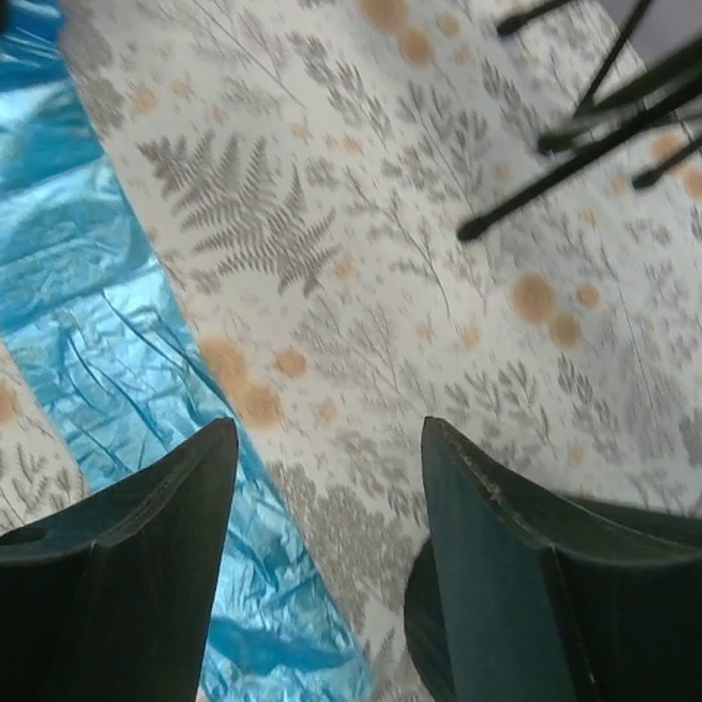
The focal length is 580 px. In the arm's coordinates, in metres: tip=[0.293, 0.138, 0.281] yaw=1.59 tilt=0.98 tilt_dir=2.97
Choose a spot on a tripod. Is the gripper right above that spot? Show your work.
Tripod: pixel (636, 108)
Going straight down, the gripper lands at: (232, 416)
Gap right in the image ≈ 0.207 m
Gap up in the image ≈ 0.172 m
Image right, in the arm's axes = (cos(yaw), sin(yaw)) = (cos(1.59), sin(1.59)) = (-0.019, 1.000)
Image up, in the arm's axes = (-sin(yaw), cos(yaw)) = (-1.000, -0.019)
Move = gap right × image right + gap up × image up = 0.207 × (-0.019, 1.000) + 0.172 × (-1.000, -0.019) = (-0.176, 0.204) m
New position = tip + move = (0.293, 0.138) + (-0.176, 0.204) = (0.117, 0.342) m
Length of the move = √((-0.176)² + 0.204²) = 0.269 m
Lined up (within 0.02 m)? 0.269 ≥ 0.02, so no
